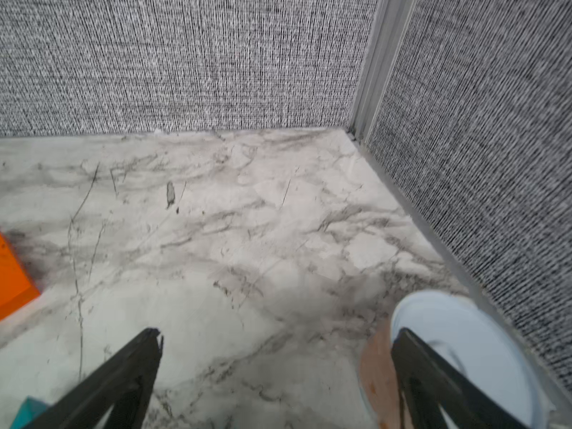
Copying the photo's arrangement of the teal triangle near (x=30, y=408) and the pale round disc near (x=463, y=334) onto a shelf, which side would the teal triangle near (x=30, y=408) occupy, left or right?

left

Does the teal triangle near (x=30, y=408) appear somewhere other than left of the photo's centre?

no

